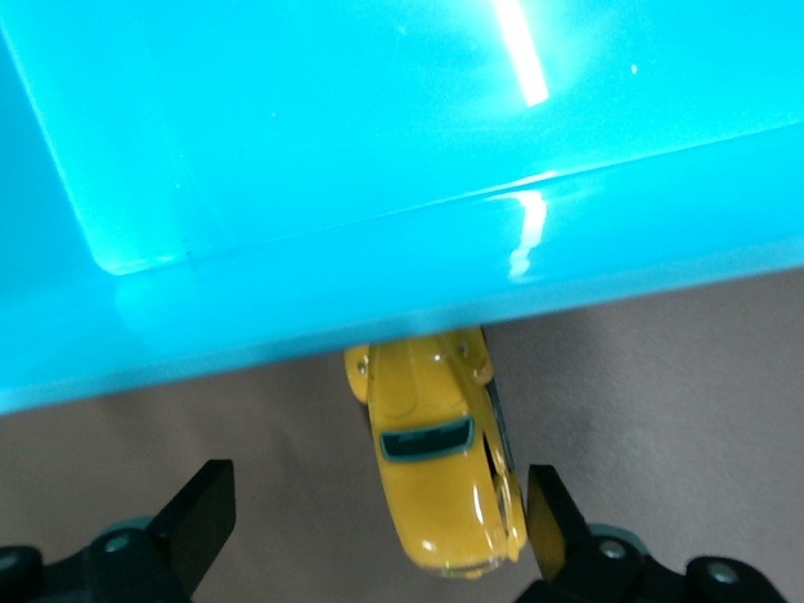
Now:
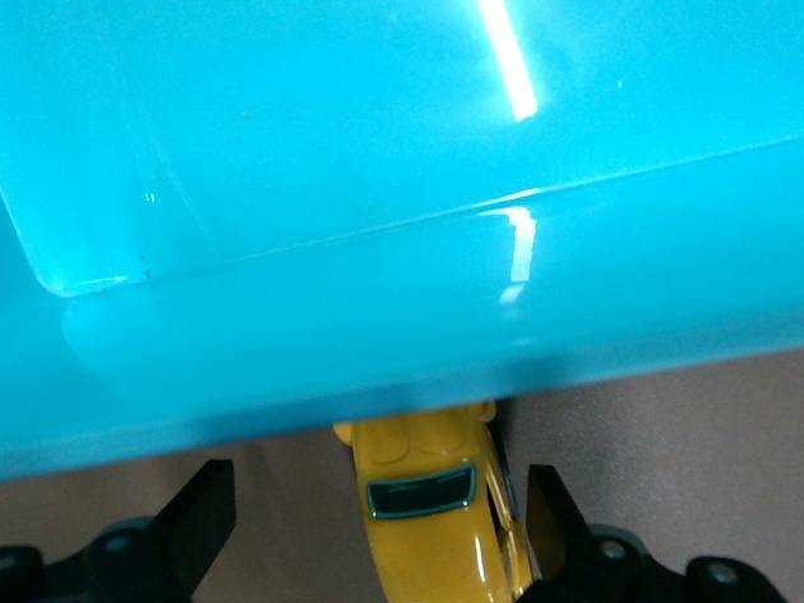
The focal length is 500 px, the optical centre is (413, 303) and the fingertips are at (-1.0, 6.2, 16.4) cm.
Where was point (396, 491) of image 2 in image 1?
[405, 440]
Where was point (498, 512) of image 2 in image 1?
[493, 459]
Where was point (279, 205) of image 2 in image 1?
[303, 194]
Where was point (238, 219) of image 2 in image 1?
[267, 207]
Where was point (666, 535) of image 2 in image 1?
[646, 487]
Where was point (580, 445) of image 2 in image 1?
[569, 406]
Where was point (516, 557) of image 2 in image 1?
[510, 501]
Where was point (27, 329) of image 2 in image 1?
[87, 305]
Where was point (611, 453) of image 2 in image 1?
[596, 412]
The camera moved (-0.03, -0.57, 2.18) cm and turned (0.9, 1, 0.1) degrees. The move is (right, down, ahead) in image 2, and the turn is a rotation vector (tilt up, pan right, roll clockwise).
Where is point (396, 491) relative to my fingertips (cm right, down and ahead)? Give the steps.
Match in image 1: (405, 440)
Lens distortion: small
Without the rotation = (405, 440) rotated by (-0.9, -1, -0.1) degrees = (396, 449)
Parallax in y = 449 - 491 = -42 px
Pixels from centre = 449 - 303 = 146 px
Depth = (focal length · move down - pixels from centre · move ahead) / parallax = (500 · (-0.57) - 146 · 2.18) / (-42) = (-285 - 318.28) / (-42) = -603.28 / (-42) = 14.4 cm
Right of the camera = (x - centre x) · depth / focal length = (396 - 413) · 14.4 / 500 = -0.5 cm
Down from the camera = (y - centre y) · depth / focal length = (491 - 303) · 14.4 / 500 = 5.4 cm
Offset = (right, down, depth) - fingertips = (-0.5, 5.4, 14.4) - (-1.0, 6.2, 16.4) = (0.5, -0.8, -2.0) cm
Between the fingers? yes
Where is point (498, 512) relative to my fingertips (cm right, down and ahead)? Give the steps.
Match in image 1: (493, 459)
Lens distortion: small
Without the rotation = (493, 459) rotated by (-0.9, -1, -0.1) degrees = (485, 467)
Parallax in y = 467 - 512 = -45 px
Pixels from centre = 467 - 303 = 164 px
Depth = (focal length · move down - pixels from centre · move ahead) / parallax = (500 · (-0.57) - 164 · 2.18) / (-45) = (-285 - 357.52) / (-45) = -642.52 / (-45) = 14.3 cm
Right of the camera = (x - centre x) · depth / focal length = (498 - 413) · 14.3 / 500 = 2.4 cm
Down from the camera = (y - centre y) · depth / focal length = (512 - 303) · 14.3 / 500 = 6.0 cm
Offset = (right, down, depth) - fingertips = (2.4, 6.0, 14.3) - (-1.0, 6.2, 16.4) = (3.4, -0.2, -2.1) cm
Between the fingers? maybe
